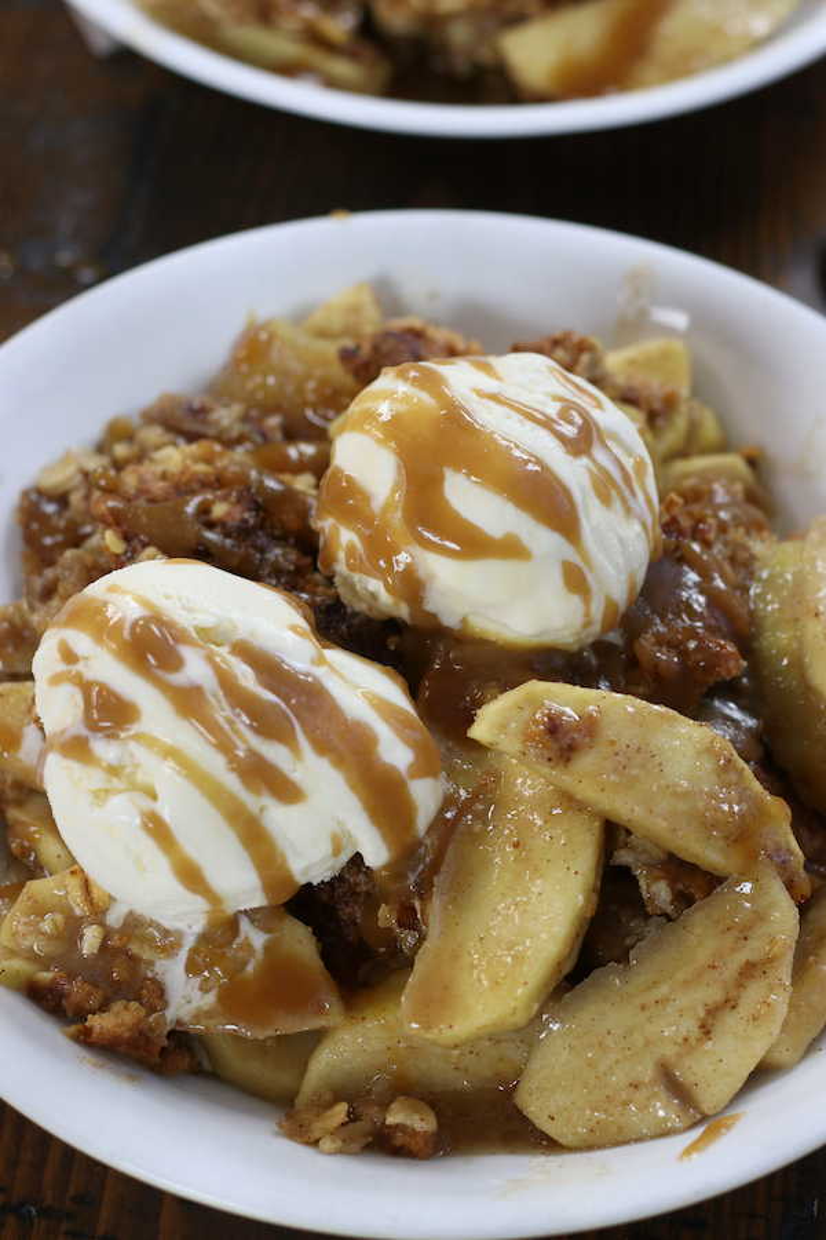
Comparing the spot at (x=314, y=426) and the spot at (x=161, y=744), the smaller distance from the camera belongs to the spot at (x=161, y=744).
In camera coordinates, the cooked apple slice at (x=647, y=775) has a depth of 9 inches.
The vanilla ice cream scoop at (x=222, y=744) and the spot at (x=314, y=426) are 4 inches apart.
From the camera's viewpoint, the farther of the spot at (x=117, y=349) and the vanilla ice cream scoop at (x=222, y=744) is the spot at (x=117, y=349).
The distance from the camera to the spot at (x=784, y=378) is 12 inches.
